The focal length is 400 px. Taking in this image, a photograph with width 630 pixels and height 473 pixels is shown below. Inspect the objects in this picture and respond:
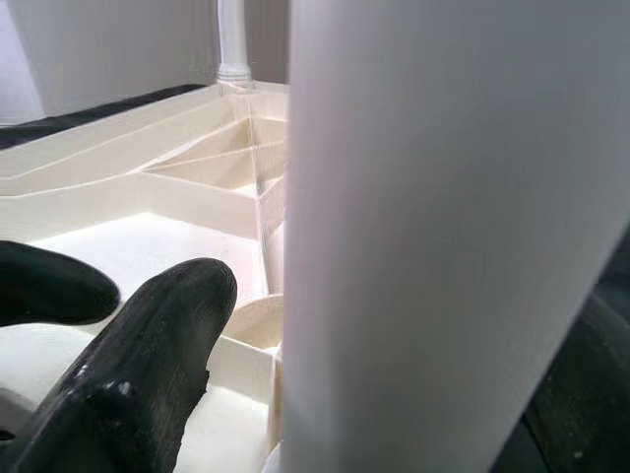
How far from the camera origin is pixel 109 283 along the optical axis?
11.9cm

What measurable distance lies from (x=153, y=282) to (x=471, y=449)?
0.07 metres

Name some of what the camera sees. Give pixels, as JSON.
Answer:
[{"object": "leg", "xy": [443, 227]}]

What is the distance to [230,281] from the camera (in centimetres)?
9.6

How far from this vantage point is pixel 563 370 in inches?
2.57

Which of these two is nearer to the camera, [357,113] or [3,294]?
[357,113]

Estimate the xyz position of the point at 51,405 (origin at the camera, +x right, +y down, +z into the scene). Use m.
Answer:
(-0.037, 0.024, 0.056)

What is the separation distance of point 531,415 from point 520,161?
4.6 centimetres

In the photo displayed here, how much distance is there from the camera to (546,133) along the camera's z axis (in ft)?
0.15

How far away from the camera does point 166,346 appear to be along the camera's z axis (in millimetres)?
65

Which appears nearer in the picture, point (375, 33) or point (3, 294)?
point (375, 33)

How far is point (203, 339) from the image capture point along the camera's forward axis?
0.08 meters

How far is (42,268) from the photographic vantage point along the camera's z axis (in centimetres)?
10.8

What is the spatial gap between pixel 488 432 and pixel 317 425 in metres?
0.03

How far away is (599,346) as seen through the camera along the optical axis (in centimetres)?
6.2

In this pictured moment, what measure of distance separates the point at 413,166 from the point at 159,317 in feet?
0.16

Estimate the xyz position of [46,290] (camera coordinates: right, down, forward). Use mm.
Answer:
(-73, 15, 107)
